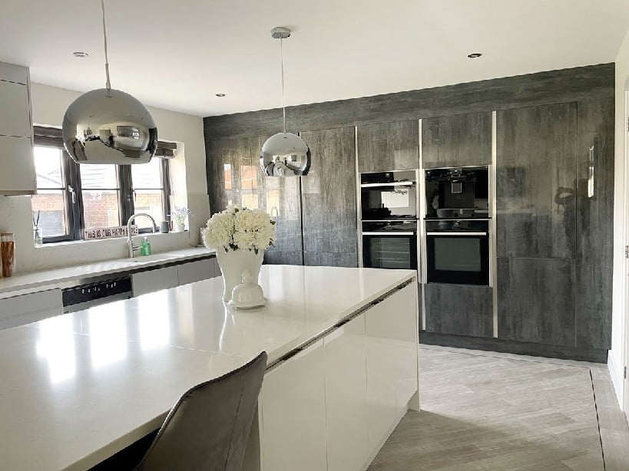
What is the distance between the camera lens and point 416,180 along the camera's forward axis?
484 centimetres

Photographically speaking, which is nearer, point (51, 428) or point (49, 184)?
point (51, 428)

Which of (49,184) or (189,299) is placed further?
(49,184)

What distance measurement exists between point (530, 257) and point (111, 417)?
395cm

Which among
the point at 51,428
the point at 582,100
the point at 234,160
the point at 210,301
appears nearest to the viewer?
the point at 51,428

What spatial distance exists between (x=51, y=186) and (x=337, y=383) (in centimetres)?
350

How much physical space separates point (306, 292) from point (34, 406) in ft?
5.11

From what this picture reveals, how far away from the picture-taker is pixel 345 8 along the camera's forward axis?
8.80 ft

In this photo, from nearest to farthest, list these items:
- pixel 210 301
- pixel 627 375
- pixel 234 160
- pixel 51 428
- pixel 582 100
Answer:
pixel 51 428 → pixel 210 301 → pixel 627 375 → pixel 582 100 → pixel 234 160

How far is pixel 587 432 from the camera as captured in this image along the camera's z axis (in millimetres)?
3059

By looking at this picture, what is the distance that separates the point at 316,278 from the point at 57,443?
211 centimetres

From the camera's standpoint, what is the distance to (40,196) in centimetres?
446

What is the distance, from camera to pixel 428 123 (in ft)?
15.5

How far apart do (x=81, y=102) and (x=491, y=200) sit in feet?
12.0

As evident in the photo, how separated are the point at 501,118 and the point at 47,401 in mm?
4118

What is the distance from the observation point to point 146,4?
2.56 meters

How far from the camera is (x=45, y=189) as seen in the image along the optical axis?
448cm

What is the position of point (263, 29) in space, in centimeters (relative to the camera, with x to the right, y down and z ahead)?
(-30, -119, 297)

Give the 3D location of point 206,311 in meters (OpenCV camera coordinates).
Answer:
(-0.50, 0.35, 2.36)

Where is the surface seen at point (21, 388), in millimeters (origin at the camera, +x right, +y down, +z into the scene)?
(-825, 432, 1454)

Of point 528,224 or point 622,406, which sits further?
point 528,224

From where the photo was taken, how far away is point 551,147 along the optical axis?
428 centimetres

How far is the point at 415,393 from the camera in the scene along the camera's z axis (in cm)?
343
